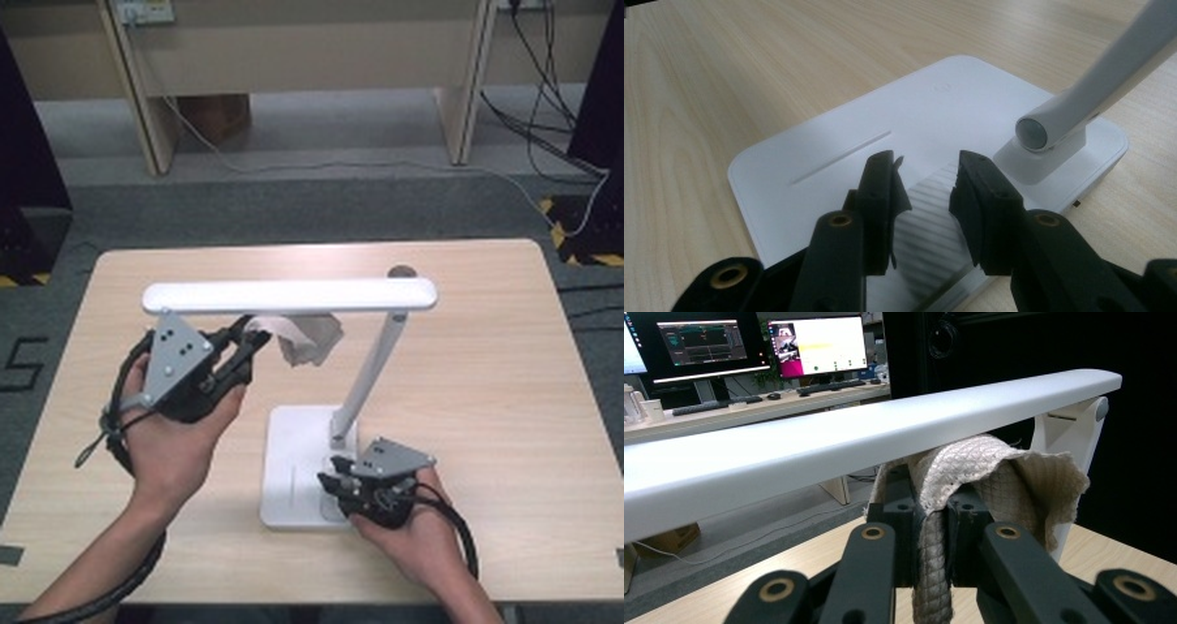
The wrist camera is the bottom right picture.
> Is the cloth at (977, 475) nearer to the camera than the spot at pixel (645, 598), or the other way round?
the cloth at (977, 475)
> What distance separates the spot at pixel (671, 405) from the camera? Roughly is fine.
about 318 cm
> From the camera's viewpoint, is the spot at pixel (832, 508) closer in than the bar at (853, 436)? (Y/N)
N
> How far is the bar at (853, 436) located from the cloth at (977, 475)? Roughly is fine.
about 4 cm
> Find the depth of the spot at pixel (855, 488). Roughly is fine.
about 219 cm
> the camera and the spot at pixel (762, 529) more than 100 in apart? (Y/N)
N
